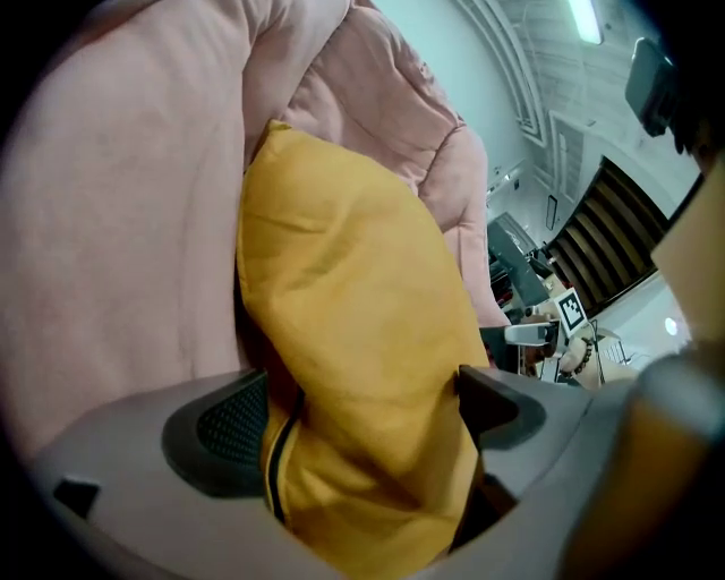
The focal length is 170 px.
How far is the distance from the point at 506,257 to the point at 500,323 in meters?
0.88

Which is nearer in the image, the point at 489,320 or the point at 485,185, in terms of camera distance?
the point at 489,320

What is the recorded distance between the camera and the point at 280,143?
121 mm

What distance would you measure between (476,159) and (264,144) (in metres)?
0.51

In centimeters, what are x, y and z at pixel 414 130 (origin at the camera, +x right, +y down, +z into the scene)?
(10.1, -33.0, 27.9)

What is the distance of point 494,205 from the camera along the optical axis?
2.77 meters

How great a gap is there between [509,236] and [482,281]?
3.013 feet

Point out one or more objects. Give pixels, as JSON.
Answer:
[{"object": "pink seat", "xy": [114, 204]}, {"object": "pillow", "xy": [351, 296]}]

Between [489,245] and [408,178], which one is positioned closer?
[408,178]

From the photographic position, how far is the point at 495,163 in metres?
2.02

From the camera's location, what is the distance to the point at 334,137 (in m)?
0.22

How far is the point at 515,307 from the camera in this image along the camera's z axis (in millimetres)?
957

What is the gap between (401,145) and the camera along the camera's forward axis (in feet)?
0.97

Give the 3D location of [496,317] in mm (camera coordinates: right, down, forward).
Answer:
(277, 65, 309)

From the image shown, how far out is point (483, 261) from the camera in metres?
0.37

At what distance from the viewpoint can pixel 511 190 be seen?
8.170ft

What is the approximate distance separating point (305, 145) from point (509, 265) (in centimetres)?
119.4

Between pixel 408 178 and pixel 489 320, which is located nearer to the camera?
pixel 489 320
